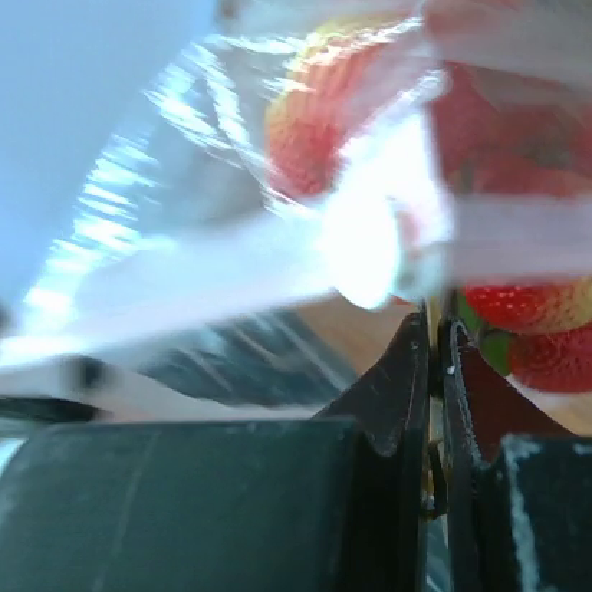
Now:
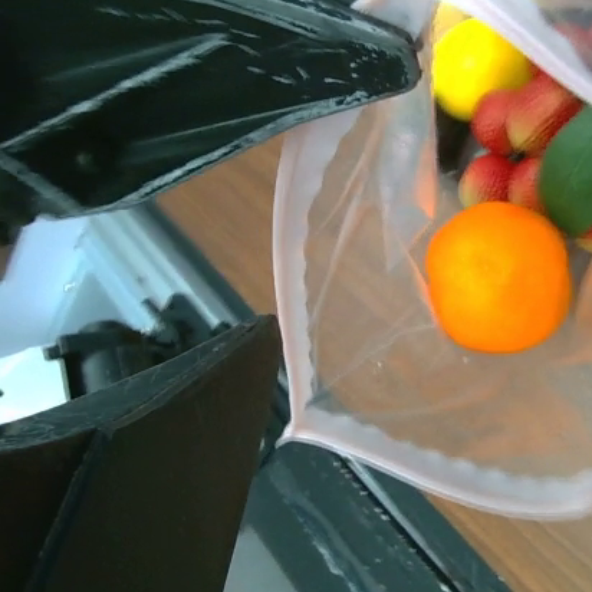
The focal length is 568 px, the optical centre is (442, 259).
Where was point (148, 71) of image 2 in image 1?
moved
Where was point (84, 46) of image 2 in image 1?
moved
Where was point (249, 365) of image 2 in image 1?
on the gripper
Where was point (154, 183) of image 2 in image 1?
moved
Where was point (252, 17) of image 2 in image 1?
moved
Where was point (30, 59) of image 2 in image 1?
out of view
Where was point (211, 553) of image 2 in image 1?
on the gripper
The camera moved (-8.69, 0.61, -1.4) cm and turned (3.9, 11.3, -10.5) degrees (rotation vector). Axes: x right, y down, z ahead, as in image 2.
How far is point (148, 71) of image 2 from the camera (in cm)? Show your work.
In image 1: it moved, so can't triangulate
Estimated depth ≈ 10.7 cm
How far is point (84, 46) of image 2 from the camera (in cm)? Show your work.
In image 1: it moved, so can't triangulate
Estimated depth ≈ 10.1 cm
